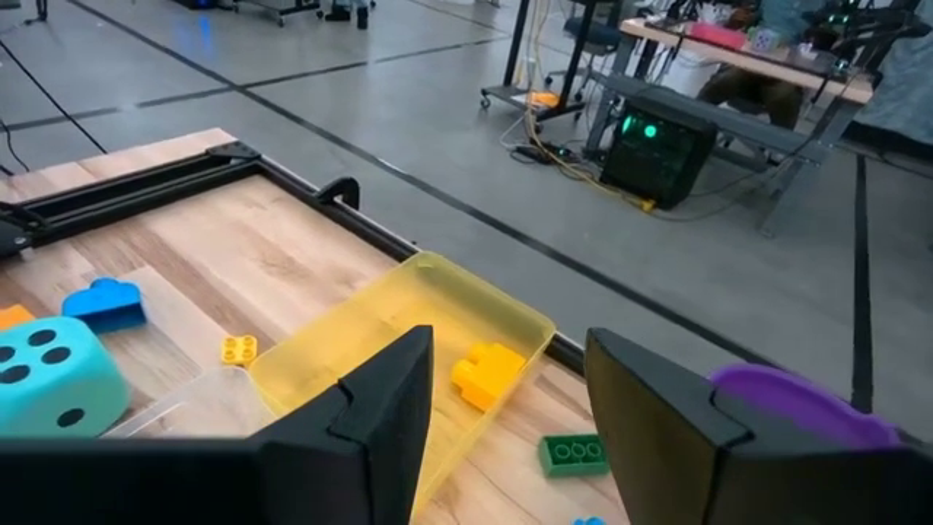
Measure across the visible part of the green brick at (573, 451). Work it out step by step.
Real size ≈ 3.6 cm
Opposite edges: (573, 435), (575, 476)
Size in the image = √((575 - 573)² + (476 - 435)²) = 41 px
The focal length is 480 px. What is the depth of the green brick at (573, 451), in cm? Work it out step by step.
Depth = focal length × real size / size in the image = 480 × 3.6 / 41 = 42.1 cm
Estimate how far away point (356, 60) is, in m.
4.16
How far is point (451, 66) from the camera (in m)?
4.41
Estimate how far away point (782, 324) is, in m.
2.13
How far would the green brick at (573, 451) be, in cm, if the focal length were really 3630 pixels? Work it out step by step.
Depth = focal length × real size / size in the image = 3630 × 3.6 / 41 = 318.7 cm
